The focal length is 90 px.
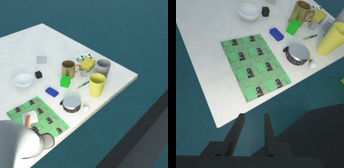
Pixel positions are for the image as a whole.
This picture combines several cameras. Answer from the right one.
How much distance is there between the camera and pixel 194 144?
770mm

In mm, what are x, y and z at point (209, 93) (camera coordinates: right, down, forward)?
(-142, 25, 250)

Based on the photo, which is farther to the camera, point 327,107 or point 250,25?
point 327,107

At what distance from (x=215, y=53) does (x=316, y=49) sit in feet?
1.354

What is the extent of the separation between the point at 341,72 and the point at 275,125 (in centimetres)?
136.3

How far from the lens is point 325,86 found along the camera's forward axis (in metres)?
1.251

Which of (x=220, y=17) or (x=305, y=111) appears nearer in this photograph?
(x=220, y=17)

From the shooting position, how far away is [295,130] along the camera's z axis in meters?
0.758

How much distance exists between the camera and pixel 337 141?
0.385 meters

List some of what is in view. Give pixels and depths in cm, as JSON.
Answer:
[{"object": "cup", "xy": [331, 39], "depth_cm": 32.3}, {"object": "book", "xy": [254, 66], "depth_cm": 29.8}, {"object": "block", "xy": [276, 34], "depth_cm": 37.2}, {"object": "plug", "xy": [285, 49], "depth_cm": 35.3}, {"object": "bowl", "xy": [248, 11], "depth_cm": 42.0}, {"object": "cube", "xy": [293, 26], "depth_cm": 38.4}]

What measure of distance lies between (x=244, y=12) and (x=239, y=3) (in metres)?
0.090

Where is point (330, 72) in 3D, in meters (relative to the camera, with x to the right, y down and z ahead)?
(1.079, -0.182, 1.379)

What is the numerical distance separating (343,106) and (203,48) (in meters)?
0.934

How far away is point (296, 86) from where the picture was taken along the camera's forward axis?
3.848 ft

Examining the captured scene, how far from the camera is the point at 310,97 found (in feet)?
3.752

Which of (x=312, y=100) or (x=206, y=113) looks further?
(x=312, y=100)

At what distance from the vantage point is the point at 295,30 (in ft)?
1.283

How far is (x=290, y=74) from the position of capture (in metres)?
0.321
